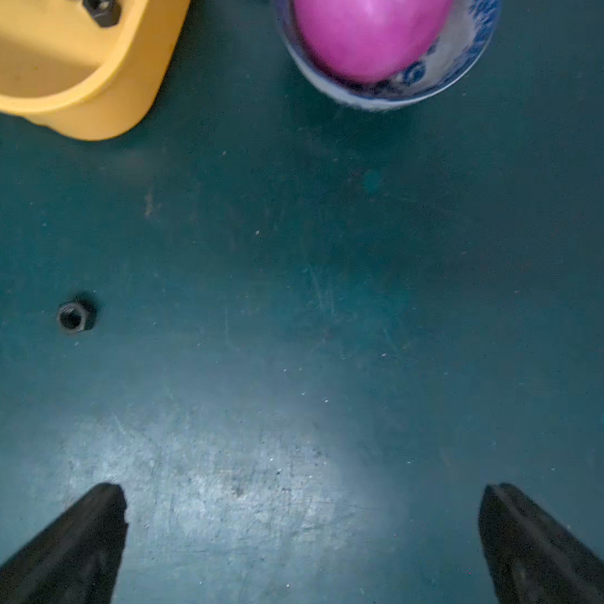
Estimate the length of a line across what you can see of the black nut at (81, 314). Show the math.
Actual span ≈ 2.3 cm
Endpoints: (58, 323), (95, 309)
Apparent span = √((95 − 58)² + (323 − 309)²) = 40 px
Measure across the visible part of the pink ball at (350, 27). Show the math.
Actual span ≈ 7.3 cm
Endpoints: (297, 27), (442, 27)
Apparent span = 442 − 297 = 145 px
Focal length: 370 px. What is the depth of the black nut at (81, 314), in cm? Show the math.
Depth = focal length × actual span ÷ apparent span = 370 × 2.3 ÷ 40 = 21.3 cm
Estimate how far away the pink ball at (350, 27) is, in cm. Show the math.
Depth = focal length × actual span ÷ apparent span = 370 × 7.3 ÷ 145 = 18.6 cm
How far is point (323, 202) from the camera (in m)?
0.24
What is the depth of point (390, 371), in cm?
23.6
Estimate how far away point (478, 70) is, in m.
0.24
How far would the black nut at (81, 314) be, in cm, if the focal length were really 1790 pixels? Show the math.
Depth = focal length × actual span ÷ apparent span = 1790 × 2.3 ÷ 40 = 102.9 cm
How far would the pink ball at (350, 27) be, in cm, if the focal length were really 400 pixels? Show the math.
Depth = focal length × actual span ÷ apparent span = 400 × 7.3 ÷ 145 = 20.1 cm
